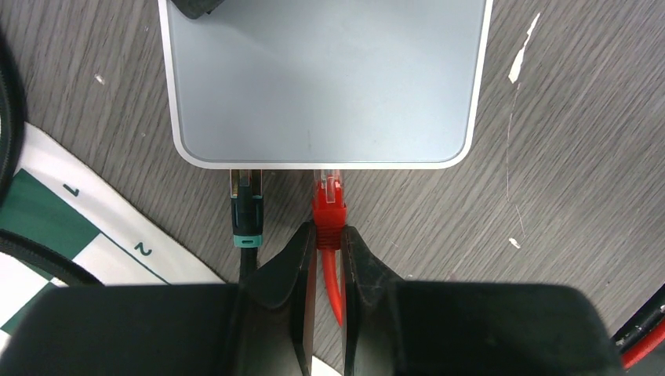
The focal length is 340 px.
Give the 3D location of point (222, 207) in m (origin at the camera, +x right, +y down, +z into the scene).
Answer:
(-0.048, 0.008, 0.148)

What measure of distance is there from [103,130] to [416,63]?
12.1 cm

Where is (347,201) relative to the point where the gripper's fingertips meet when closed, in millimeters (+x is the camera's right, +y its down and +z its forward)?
(10, -12, 3)

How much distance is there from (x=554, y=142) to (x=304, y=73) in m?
0.118

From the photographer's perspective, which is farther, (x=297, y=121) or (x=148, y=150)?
(x=148, y=150)

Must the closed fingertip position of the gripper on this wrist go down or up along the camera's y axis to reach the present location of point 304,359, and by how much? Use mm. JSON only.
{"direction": "down", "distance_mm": 23}

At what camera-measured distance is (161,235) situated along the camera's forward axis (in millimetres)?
148

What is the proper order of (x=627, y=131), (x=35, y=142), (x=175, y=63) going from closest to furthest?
(x=175, y=63), (x=35, y=142), (x=627, y=131)

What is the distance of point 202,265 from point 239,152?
0.217ft

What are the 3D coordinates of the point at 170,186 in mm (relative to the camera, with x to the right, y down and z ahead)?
(-68, -1, 142)

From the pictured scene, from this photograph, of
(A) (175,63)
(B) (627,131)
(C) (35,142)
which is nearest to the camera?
(A) (175,63)

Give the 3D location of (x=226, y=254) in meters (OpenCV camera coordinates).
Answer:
(-0.049, 0.031, 0.156)

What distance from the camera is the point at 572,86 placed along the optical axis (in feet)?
0.470

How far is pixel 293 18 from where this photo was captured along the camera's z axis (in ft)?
0.340

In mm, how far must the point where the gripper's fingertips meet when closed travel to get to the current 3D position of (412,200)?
42

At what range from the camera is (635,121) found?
151 millimetres

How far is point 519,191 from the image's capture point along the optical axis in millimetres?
159

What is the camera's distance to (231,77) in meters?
0.108

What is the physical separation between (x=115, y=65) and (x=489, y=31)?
144 mm

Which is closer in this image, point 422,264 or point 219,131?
point 219,131

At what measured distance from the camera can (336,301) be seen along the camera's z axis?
0.544 ft

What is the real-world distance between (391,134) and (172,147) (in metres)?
0.087

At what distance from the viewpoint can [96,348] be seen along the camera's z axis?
0.100 ft

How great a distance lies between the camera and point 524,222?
0.165 metres

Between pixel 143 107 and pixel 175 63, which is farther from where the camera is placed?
pixel 143 107

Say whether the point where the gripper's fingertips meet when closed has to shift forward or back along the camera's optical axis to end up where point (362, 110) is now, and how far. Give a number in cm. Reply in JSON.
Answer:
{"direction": "back", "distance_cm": 3.2}
